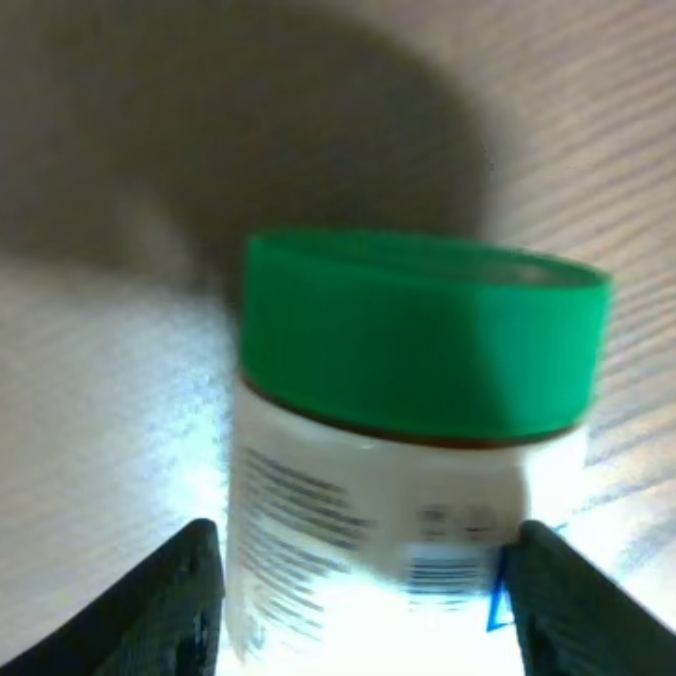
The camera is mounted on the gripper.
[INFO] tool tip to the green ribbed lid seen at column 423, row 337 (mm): 38
